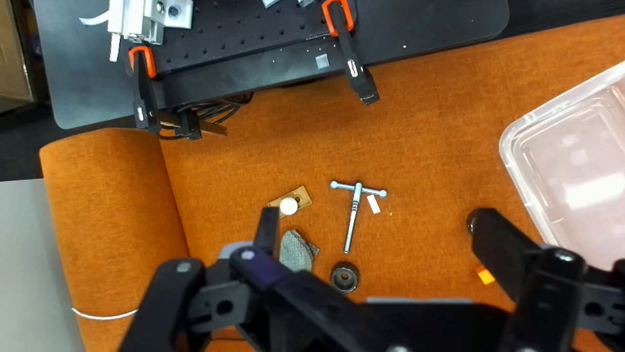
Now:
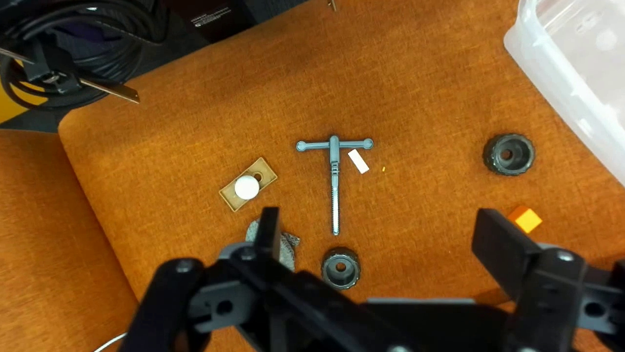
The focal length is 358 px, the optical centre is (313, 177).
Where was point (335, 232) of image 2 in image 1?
[345, 251]
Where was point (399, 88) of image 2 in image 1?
[414, 157]
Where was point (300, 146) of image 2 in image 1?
[332, 184]
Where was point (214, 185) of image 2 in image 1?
[265, 197]
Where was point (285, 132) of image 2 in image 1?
[324, 171]
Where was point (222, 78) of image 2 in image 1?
[286, 121]
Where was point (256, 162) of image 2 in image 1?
[299, 188]
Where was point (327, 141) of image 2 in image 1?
[353, 185]
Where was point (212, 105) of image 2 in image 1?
[275, 139]
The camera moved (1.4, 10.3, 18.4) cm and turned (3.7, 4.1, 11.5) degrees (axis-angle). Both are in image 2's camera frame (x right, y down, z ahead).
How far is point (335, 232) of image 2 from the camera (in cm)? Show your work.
Match in image 1: (345, 251)
Lens distortion: small
Corrected for the turn = (345, 251) rotated by (-3.7, -4.1, -11.5) degrees = (336, 269)
Parallax in y = 269 − 232 = 37 px
Pixels from centre = 269 − 177 = 92 px
Depth = (focal length × move down − pixels from centre × move ahead) ÷ parallax = (358 × 10.3 − 92 × 18.4) ÷ 37 = (3687.4 − 1692.8) ÷ 37 = 1994.6 ÷ 37 = 53.9 cm
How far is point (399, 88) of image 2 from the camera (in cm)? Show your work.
Match in image 1: (414, 157)
Lens distortion: small
Corrected for the turn = (414, 157) rotated by (-3.7, -4.1, -11.5) degrees = (383, 163)
Parallax in y = 163 − 88 = 75 px
Pixels from centre = 163 − 177 = -14 px
Depth = (focal length × move down − pixels from centre × move ahead) ÷ parallax = (358 × 10.3 − (-14) × 18.4) ÷ 75 = (3687.4 − (-257.6)) ÷ 75 = 3945 ÷ 75 = 52.6 cm
